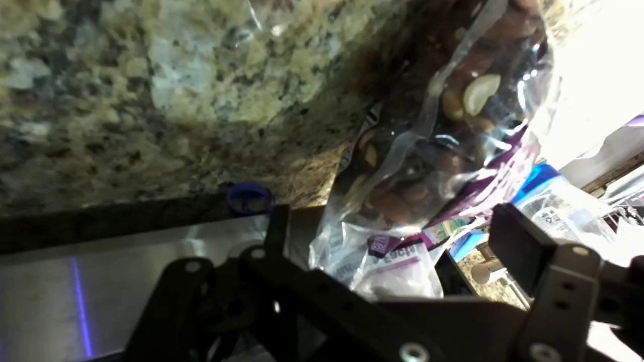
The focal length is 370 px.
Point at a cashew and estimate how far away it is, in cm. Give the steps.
Position in the image: (481, 88)
Edge pixels: (465, 109), (493, 74)
Apparent size = sqrt((493 - 465)**2 + (109 - 74)**2) = 45 px
Real size ~ 1.6 cm
Distance from the camera = focal length * real size / apparent size = 370 * 1.6 / 45 = 13.2 cm
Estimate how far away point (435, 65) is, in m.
0.146
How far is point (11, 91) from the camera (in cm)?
11.1
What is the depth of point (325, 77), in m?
0.163
